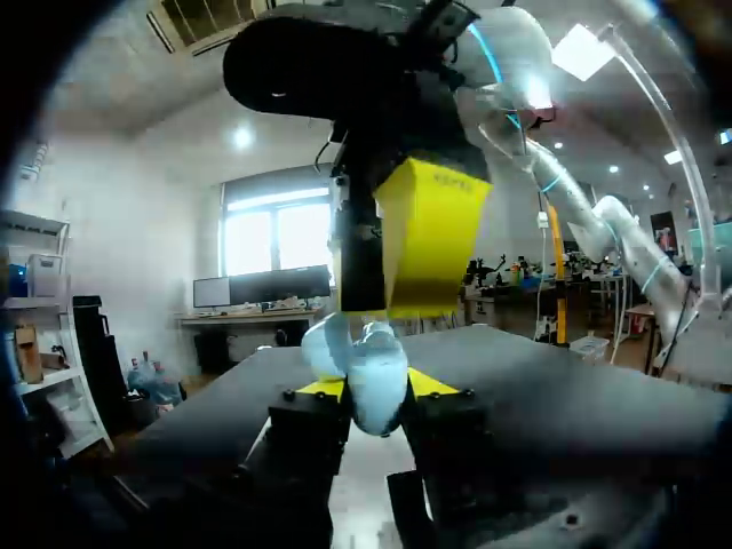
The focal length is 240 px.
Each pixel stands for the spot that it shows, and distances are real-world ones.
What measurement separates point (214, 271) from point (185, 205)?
0.979 m

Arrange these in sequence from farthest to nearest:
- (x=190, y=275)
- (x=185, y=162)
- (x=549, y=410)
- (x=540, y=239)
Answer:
(x=540, y=239) > (x=190, y=275) > (x=185, y=162) > (x=549, y=410)

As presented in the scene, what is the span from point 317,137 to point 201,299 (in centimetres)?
228.2

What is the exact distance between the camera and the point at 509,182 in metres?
2.855

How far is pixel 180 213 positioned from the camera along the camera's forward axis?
7.027 ft

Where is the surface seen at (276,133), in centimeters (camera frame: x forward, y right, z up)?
(201.7, -104.8, 152.7)

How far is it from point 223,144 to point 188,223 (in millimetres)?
1134

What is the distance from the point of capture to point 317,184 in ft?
9.248

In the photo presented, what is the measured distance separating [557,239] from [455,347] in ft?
2.341

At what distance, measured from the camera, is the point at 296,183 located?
2.796m

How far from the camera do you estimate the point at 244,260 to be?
2802 millimetres

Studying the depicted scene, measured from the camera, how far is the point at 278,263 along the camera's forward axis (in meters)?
2.837

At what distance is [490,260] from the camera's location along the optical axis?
2836 mm

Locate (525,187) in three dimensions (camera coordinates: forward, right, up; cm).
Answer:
(285.3, 218.2, 135.8)

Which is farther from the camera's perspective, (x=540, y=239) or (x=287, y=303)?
(x=540, y=239)

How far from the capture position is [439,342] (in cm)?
56.6

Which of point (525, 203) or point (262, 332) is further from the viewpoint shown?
point (525, 203)

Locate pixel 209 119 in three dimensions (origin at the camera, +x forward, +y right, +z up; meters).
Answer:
(1.464, -1.563, 1.500)

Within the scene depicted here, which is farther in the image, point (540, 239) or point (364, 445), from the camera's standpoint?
point (540, 239)

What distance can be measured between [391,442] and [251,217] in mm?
3283

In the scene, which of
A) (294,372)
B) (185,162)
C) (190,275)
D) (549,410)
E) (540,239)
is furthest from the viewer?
(540,239)

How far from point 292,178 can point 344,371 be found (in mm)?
3203

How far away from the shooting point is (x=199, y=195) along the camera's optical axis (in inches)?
98.75
